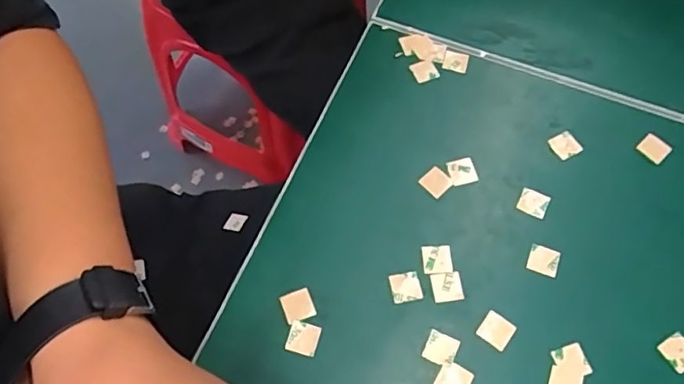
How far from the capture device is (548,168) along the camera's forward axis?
0.331m

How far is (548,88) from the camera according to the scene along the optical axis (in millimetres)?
355

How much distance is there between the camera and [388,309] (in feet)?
0.977

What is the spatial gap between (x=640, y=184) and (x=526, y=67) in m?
0.100

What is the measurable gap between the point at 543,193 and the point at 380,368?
0.445ft

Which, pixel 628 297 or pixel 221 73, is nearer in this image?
pixel 628 297

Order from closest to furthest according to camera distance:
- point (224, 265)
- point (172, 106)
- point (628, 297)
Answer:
point (628, 297)
point (224, 265)
point (172, 106)

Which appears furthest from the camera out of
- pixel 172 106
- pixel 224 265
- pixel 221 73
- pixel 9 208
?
pixel 221 73

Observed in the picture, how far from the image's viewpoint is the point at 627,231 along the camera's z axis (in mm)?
317

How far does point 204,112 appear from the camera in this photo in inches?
47.71

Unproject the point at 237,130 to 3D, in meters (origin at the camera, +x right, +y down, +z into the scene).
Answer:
(-0.218, -0.128, 1.172)

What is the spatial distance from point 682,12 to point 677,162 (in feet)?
0.423

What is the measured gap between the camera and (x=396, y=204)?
324 millimetres

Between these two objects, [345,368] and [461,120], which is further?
[461,120]

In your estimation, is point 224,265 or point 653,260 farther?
point 224,265

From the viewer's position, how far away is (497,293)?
0.298m

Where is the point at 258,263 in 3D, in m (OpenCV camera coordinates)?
(-0.046, 0.039, 0.309)

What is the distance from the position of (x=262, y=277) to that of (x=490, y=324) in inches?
4.79

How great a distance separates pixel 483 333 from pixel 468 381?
0.025m

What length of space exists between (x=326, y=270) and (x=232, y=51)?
412mm

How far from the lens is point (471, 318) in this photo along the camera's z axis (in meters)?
0.293

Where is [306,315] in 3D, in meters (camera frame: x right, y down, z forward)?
(-0.018, 0.064, 0.293)

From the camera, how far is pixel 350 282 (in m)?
0.304
